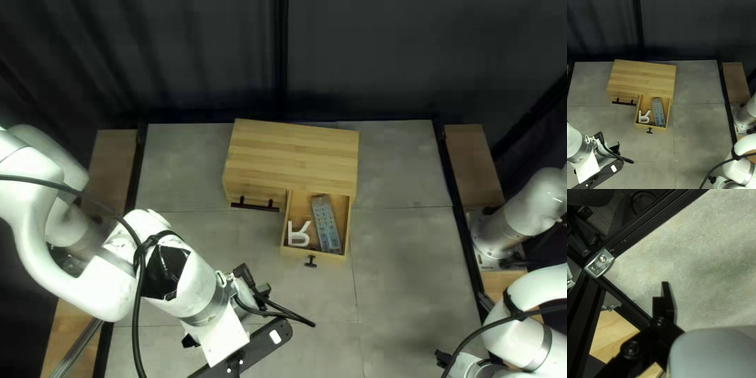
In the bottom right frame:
The true length of the metal corner bracket seen at (x=599, y=263), not its pixel size, is 3.5 cm.
To fit around the metal corner bracket seen at (x=599, y=263), the fingers should spread 2.0 cm.
Seen from the camera, the metal corner bracket seen at (x=599, y=263) lies at a depth of 22.6 cm.
